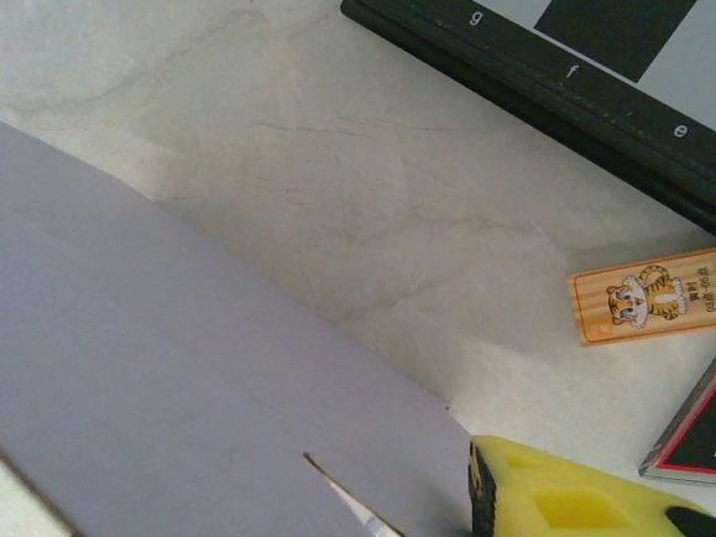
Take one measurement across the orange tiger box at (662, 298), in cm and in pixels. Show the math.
Physical size ≈ 2.7 cm
Opposite edges: (655, 260), (669, 333)
Size in pixels = √((669 - 655)² + (333 - 260)²) = 74 px
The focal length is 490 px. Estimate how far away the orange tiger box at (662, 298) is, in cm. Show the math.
Distance from the camera = focal length · physical size / size in pixels = 490 · 2.7 / 74 = 17.9 cm
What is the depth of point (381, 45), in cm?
22.7
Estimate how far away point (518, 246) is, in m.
0.208
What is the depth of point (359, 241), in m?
0.232
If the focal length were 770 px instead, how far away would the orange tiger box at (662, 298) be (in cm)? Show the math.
Distance from the camera = focal length · physical size / size in pixels = 770 · 2.7 / 74 = 28.1 cm
